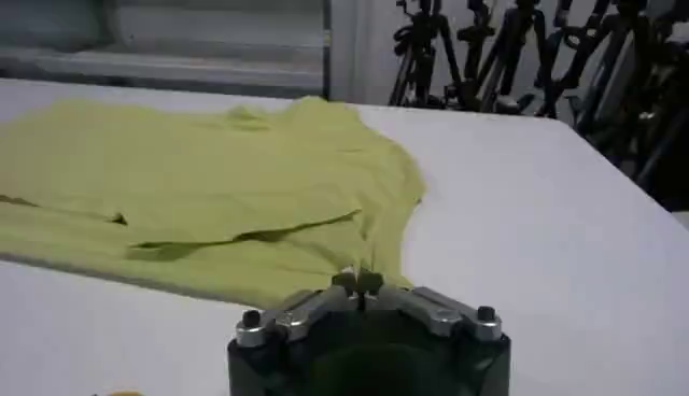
Question: The T-shirt at 206,183 is how far from the camera?
Answer: The T-shirt at 206,183 sits about 344 mm away.

Question: Next, the distance between the point at 630,231 and the point at 601,34.
Answer: About 1006 mm apart.

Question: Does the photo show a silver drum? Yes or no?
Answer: No.

